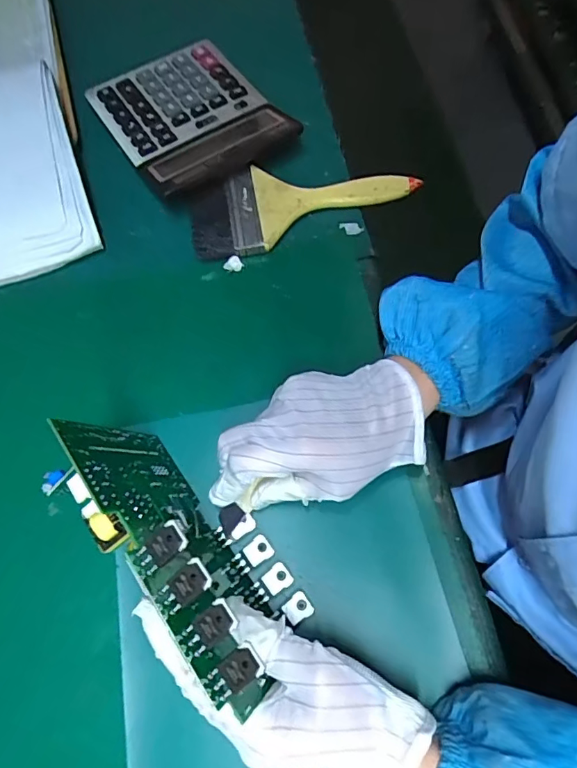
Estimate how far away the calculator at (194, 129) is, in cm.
47.3
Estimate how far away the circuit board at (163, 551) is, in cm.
30.2
